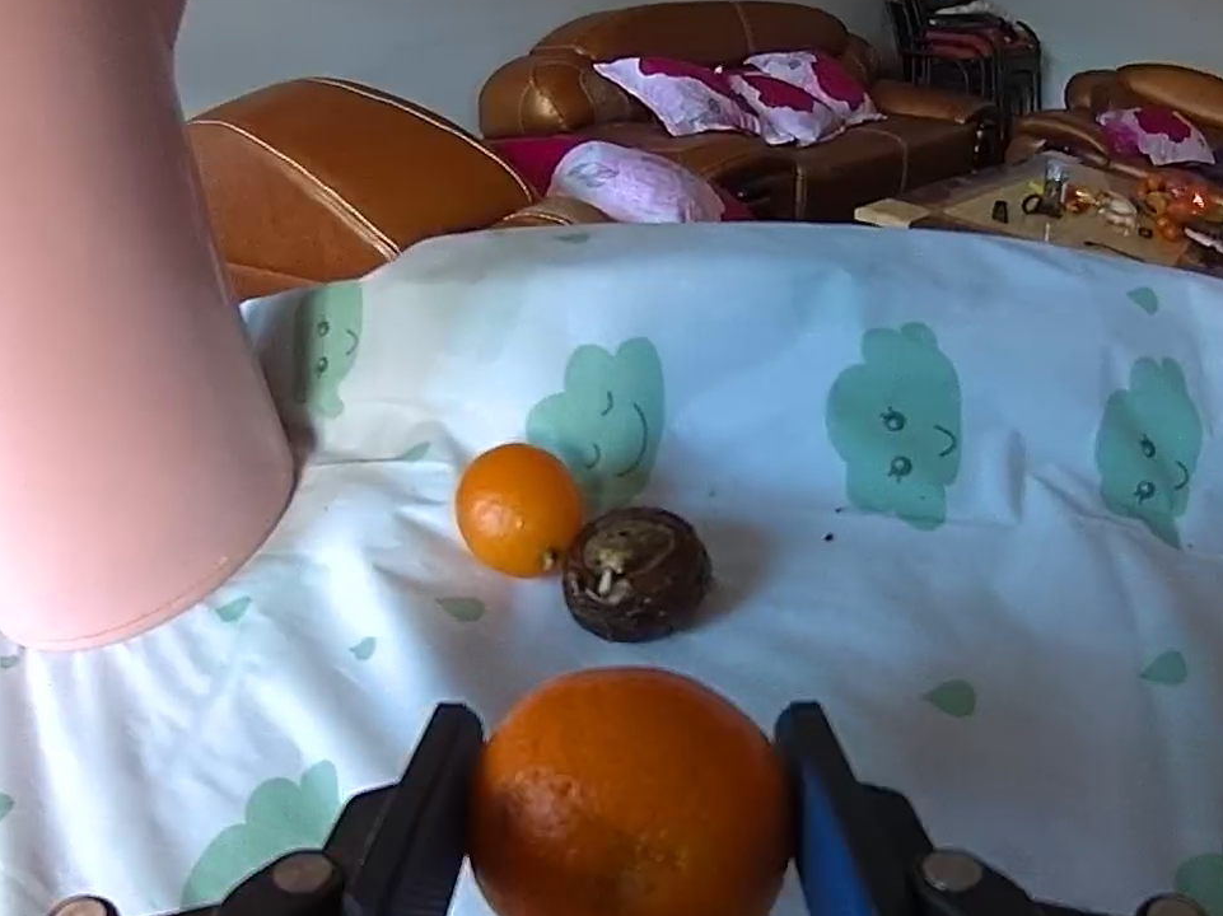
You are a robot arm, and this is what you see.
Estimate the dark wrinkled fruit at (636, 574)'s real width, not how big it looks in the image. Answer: 39 millimetres.
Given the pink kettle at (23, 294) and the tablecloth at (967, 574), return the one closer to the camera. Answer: The pink kettle.
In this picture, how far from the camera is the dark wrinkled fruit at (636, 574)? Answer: 191 millimetres.
